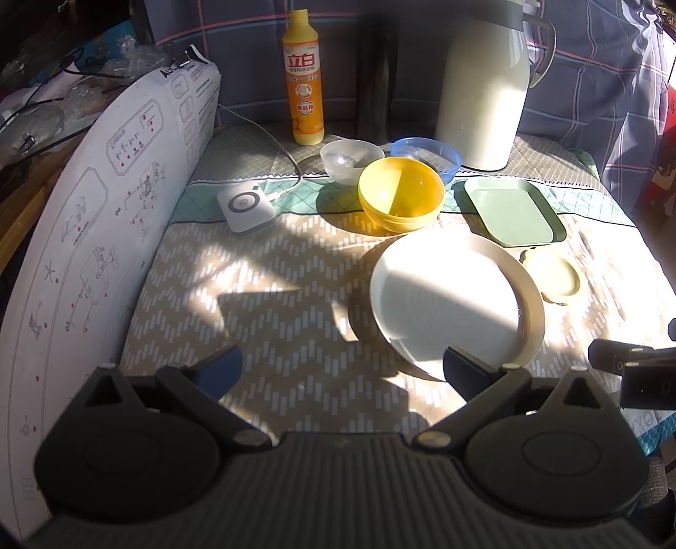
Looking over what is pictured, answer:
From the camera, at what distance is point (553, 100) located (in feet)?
1.664

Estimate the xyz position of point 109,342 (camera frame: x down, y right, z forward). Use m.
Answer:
(0.080, -0.258, 0.274)

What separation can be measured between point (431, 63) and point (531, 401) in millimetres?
588

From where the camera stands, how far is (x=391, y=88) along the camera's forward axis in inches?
17.81

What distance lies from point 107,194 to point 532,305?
46.3 centimetres

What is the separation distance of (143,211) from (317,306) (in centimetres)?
24.7

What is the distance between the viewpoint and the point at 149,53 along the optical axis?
1.167 ft

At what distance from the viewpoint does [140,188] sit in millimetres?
310

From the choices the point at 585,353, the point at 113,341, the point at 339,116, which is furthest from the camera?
the point at 339,116

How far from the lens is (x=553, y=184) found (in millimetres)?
461

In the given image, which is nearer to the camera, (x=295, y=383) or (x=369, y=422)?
(x=369, y=422)

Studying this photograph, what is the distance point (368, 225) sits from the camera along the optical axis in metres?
0.382

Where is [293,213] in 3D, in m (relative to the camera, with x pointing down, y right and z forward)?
(-0.073, -0.061, 0.395)

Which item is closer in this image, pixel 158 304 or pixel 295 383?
pixel 295 383

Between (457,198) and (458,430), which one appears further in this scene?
(457,198)

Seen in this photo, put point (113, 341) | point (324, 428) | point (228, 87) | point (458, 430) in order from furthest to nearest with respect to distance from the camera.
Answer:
1. point (228, 87)
2. point (113, 341)
3. point (324, 428)
4. point (458, 430)

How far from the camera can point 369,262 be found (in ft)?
1.131

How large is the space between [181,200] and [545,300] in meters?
0.510

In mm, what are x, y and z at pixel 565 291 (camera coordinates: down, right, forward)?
(25, 274, 313)

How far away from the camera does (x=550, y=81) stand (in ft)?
1.553

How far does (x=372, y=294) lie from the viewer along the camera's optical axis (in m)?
0.298

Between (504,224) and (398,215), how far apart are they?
15.3 centimetres

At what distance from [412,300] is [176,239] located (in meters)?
0.305
